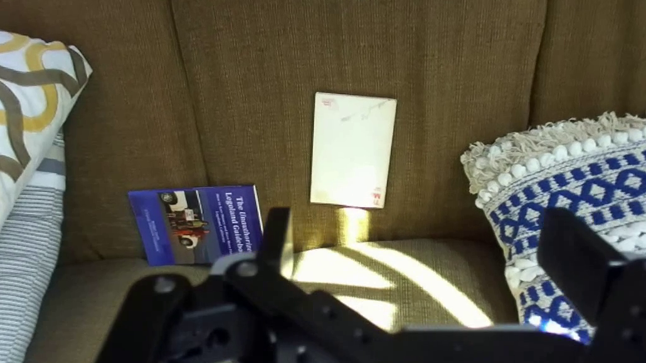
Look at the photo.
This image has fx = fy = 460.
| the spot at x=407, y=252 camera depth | 73.9 cm |
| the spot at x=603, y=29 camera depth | 63.6 cm |
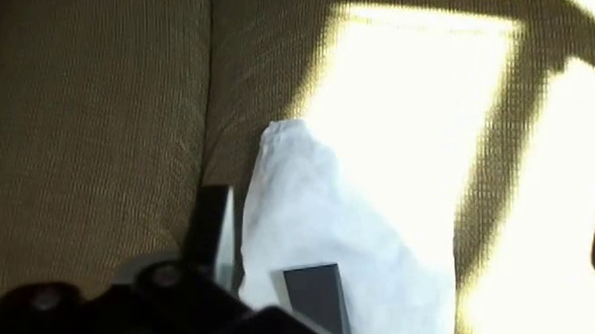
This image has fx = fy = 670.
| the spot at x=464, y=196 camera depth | 57.6 cm |
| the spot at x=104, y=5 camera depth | 70.6 cm |
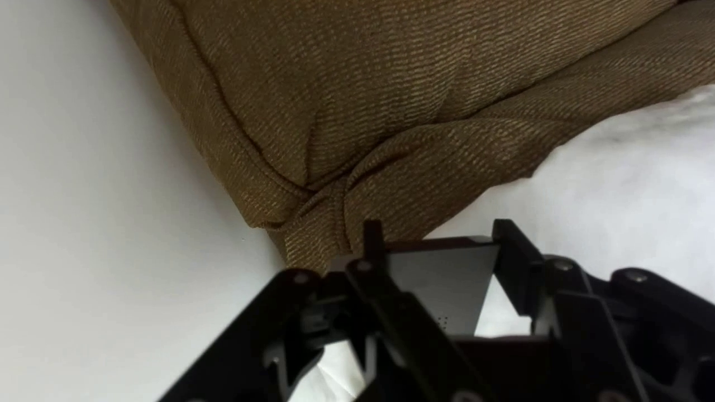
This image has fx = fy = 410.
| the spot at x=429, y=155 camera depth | 23.1 cm |
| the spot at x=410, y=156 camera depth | 23.5 cm |
